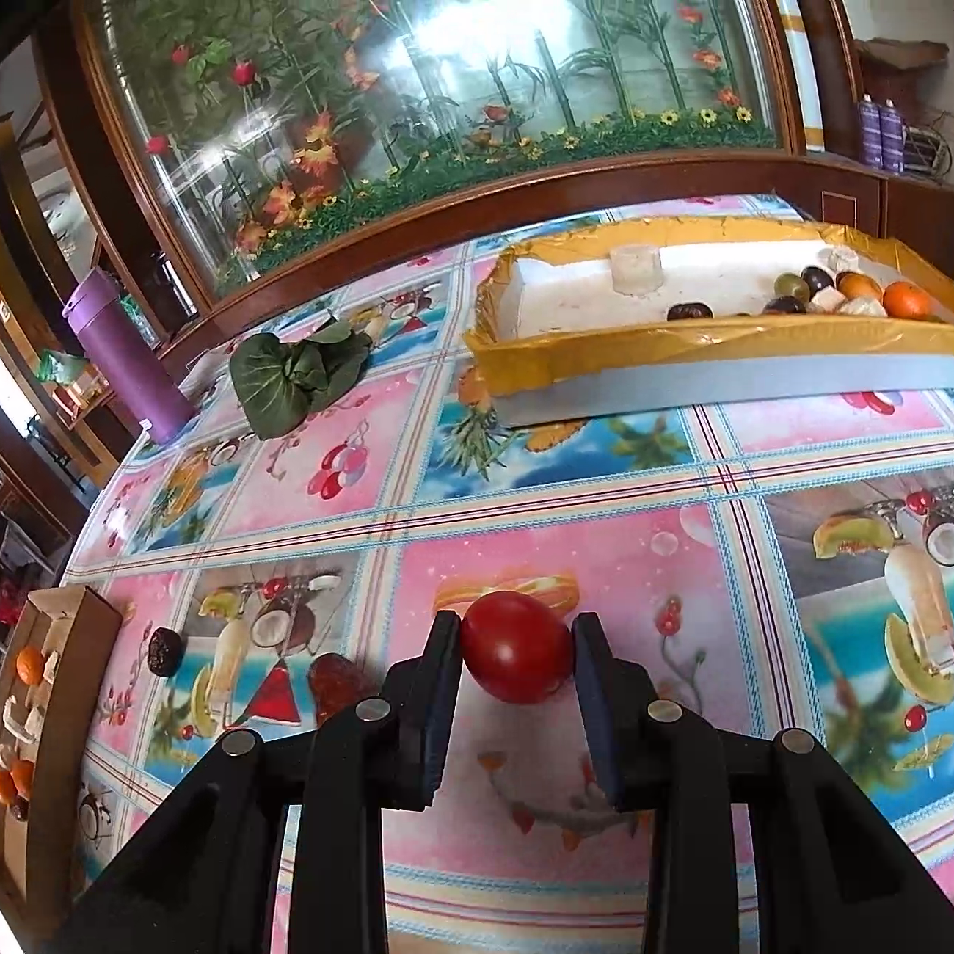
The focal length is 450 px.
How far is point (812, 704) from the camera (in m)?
0.104
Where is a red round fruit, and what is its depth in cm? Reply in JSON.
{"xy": [516, 647], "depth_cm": 10.8}
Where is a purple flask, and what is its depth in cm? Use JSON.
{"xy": [153, 395], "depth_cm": 36.6}
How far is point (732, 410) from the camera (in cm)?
18.8
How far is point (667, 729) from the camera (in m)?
0.072
